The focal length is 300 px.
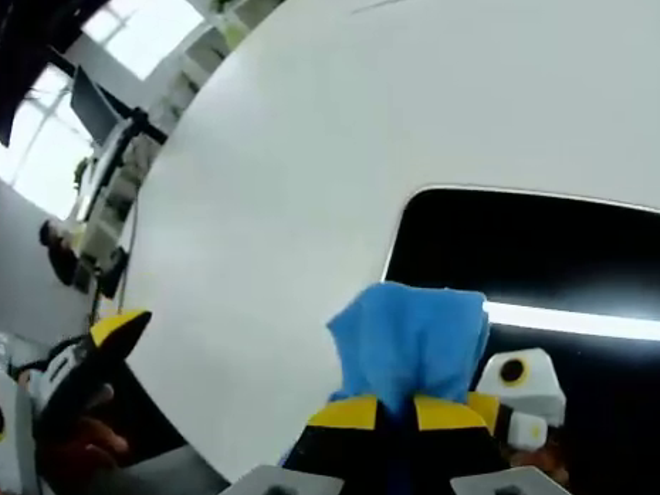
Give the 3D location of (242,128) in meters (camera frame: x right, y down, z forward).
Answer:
(-0.118, -0.152, 0.353)

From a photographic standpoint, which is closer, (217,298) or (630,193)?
(630,193)

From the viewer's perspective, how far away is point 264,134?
30.7cm

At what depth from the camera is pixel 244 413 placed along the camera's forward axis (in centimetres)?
17.9

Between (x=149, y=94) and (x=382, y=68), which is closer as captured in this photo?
(x=382, y=68)

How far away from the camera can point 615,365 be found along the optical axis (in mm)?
75

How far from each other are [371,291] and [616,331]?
0.372 feet

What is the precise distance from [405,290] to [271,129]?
0.25 meters

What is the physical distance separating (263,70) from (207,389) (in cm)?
46.1

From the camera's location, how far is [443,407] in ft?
0.28

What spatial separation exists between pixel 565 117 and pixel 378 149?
13.3 cm

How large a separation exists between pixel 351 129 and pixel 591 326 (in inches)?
8.40

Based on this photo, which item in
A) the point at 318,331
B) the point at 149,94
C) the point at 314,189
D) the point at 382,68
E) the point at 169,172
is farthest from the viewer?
the point at 149,94

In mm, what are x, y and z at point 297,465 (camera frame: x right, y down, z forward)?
(-11, 55, 61)

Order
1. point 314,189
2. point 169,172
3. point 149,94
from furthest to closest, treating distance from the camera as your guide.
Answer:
1. point 149,94
2. point 169,172
3. point 314,189

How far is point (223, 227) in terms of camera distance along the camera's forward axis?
0.903ft

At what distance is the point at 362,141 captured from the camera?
21.5 cm

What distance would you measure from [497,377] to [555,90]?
192mm

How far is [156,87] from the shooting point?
11.227 feet

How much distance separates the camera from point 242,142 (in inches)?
13.11

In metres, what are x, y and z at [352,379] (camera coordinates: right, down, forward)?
(0.008, 0.052, 0.110)

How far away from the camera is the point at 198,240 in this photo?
29.8cm

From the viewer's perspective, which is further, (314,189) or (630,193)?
(314,189)
